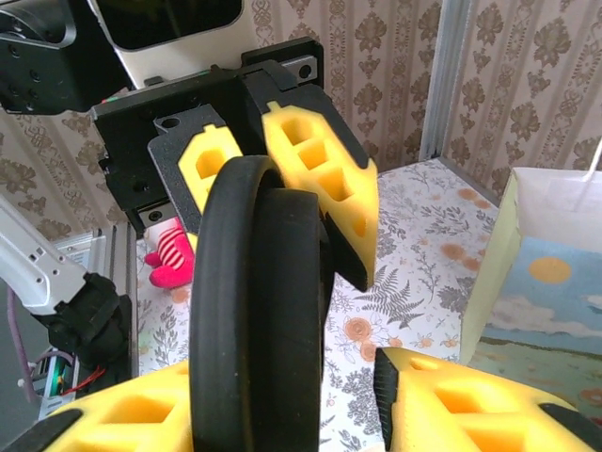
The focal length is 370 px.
Of the white paper bag near <555, 273> and the round black lid near <254, 302>, which lies nearer to the camera? Answer in a sentence.
I'd say the round black lid.
Which is nearer to the camera, would you say: the surface at <562, 238> or the surface at <285, 214>? Tell me briefly.
The surface at <285, 214>, by the look of it.
The surface at <204, 419>: more than 3.5 centimetres from the lens or not? True or false?
true
Between the surface at <331, 142> and the surface at <504, 83>, what's closest to the camera? Tell me briefly.
Closer: the surface at <331, 142>
What depth does the camera see the surface at <367, 372> at (cm)? Roughly is fine. Tell me briefly.
Somewhere near 50 centimetres.
